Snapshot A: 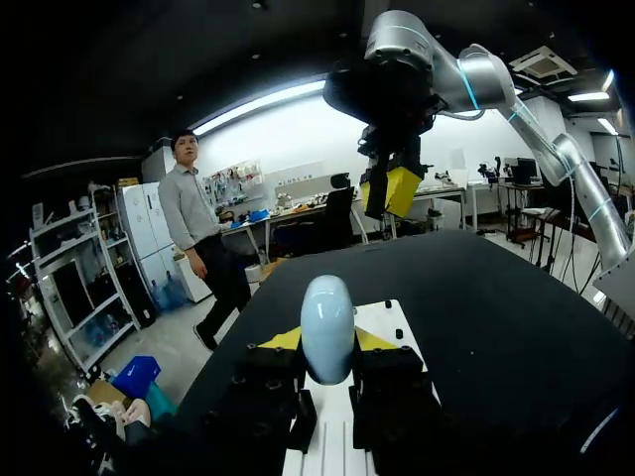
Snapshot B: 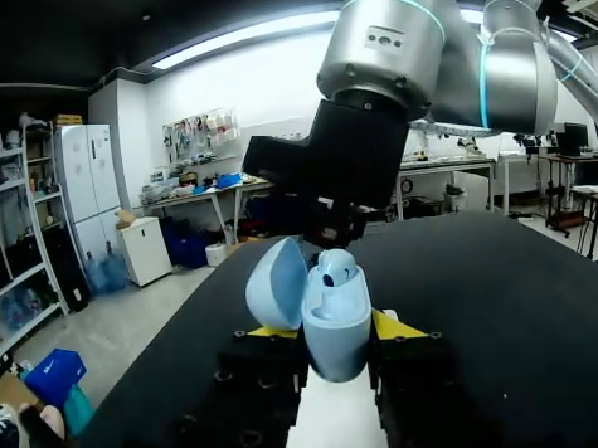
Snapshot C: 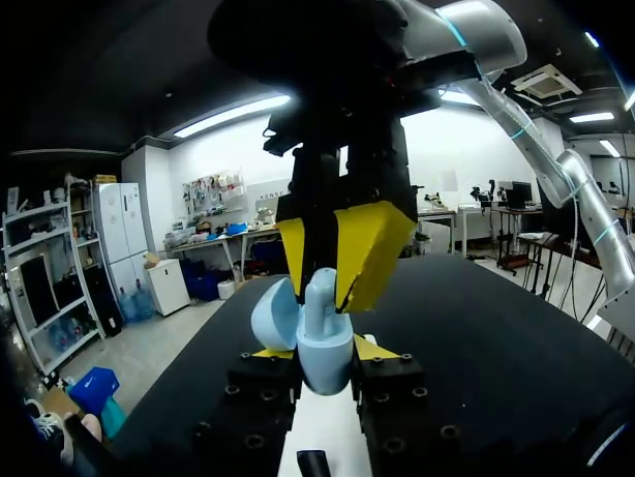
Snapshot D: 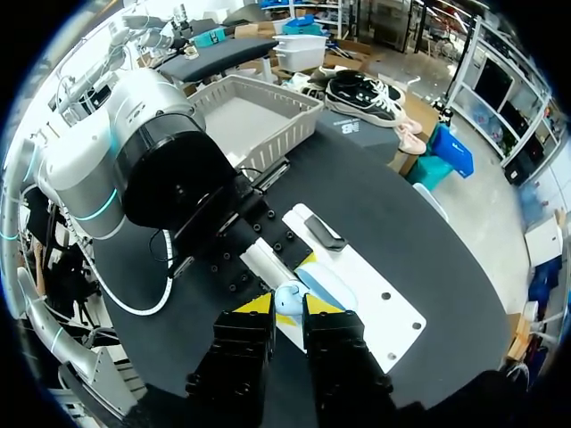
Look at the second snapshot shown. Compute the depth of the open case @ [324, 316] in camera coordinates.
Roughly 91 mm.
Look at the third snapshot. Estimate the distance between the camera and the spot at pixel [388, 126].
Roughly 75 mm.
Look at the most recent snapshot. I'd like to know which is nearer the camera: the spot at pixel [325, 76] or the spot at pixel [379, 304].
The spot at pixel [379, 304].
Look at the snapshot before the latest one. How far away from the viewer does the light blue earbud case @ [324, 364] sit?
Roughly 75 mm.
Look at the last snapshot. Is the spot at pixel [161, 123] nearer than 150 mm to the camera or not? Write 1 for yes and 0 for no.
1
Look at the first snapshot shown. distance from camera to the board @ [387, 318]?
Roughly 314 mm.
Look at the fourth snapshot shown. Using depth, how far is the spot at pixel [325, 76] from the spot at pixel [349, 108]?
Roughly 187 mm.
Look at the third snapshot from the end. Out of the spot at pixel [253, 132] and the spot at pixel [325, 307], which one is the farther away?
The spot at pixel [253, 132].
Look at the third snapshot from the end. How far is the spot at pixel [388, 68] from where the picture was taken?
Roughly 144 mm.
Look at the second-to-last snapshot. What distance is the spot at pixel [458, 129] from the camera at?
Roughly 2625 mm.
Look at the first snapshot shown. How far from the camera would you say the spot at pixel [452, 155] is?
Roughly 2442 mm.
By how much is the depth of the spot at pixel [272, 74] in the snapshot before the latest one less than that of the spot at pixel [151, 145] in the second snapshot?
3266 mm.
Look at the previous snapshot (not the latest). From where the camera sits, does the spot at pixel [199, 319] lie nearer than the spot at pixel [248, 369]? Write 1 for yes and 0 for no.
0
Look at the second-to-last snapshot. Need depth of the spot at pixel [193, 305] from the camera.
Roughly 2381 mm.
